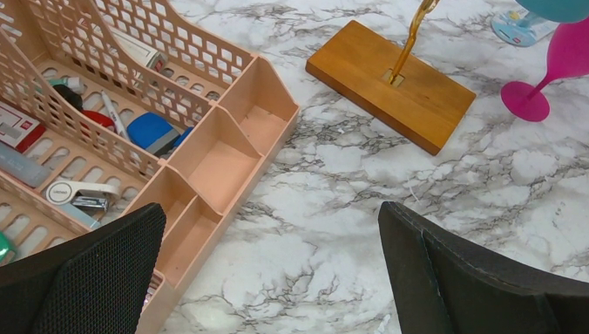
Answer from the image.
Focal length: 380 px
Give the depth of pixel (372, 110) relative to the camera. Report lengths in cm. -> 50.0 cm
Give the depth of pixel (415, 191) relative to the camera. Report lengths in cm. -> 46.0 cm
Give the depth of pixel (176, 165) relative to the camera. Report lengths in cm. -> 35.6 cm
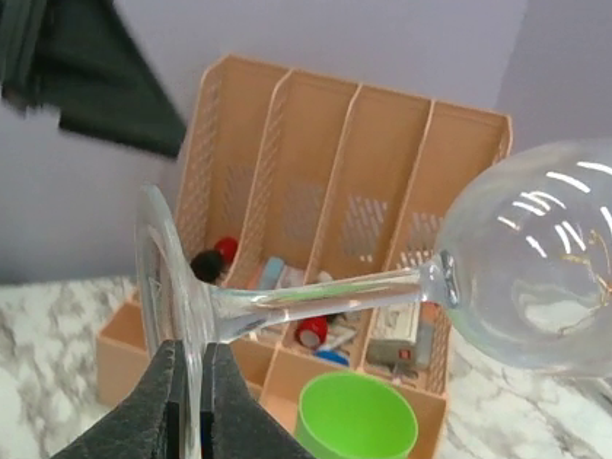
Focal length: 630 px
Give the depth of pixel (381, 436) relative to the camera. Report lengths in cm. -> 44.3 cm
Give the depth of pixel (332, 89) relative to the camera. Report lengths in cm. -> 72.2 cm
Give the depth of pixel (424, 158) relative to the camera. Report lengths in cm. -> 74.1 cm
